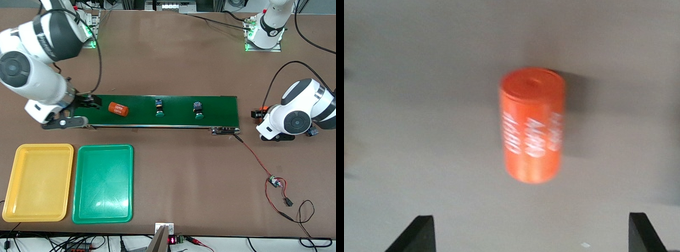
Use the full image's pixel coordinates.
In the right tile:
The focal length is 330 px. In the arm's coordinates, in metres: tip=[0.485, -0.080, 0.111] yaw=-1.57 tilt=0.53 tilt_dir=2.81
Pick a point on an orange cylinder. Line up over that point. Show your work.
Orange cylinder: at (532, 124)
Going straight down, the gripper lands at: (563, 110)
Gap right in the picture ≈ -0.019 m
Gap up in the picture ≈ 0.000 m
Picture right, in the arm's axes = (cos(yaw), sin(yaw)) = (cos(-1.57), sin(-1.57)) = (0.001, -1.000)
Picture up, in the arm's axes = (-sin(yaw), cos(yaw)) = (1.000, 0.001)
Move = gap right × picture right + gap up × picture up = -0.019 × (0.001, -1.000) + 0.000 × (1.000, 0.001) = (0.000, 0.019) m
Goal = tip + move = (0.485, -0.080) + (0.000, 0.019) = (0.485, -0.061) m
Distance to move = √(0.000² + 0.019²) = 0.019 m
Already lined up (within 0.02 m)? 0.019 < 0.02, so yes
